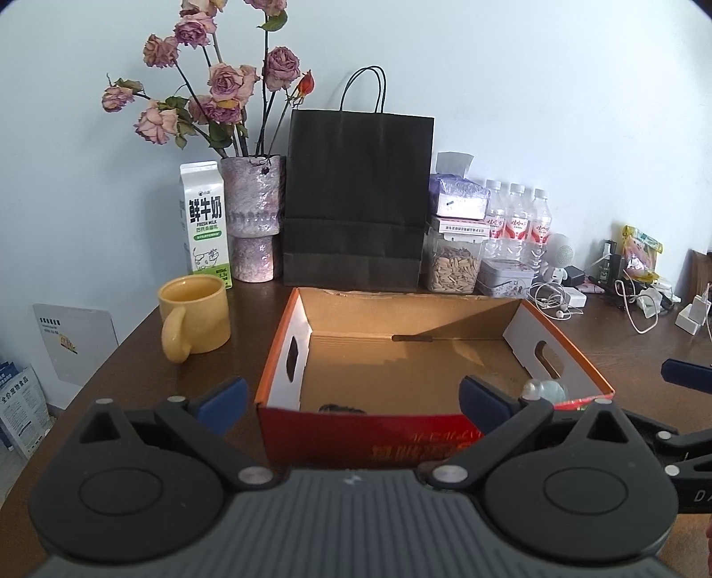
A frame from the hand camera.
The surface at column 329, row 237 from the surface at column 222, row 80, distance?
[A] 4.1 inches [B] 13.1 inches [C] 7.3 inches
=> B
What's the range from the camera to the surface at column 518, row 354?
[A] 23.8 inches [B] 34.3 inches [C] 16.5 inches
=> C
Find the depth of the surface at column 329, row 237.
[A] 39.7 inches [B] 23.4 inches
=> B
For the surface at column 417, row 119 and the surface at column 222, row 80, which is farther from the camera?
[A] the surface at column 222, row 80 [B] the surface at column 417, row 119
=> B
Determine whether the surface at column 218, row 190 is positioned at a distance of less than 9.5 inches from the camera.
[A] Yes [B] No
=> B
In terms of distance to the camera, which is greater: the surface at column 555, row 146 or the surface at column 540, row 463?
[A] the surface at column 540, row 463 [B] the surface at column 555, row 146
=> B
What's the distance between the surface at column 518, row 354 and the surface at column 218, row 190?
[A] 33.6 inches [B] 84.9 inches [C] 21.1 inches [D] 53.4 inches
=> C
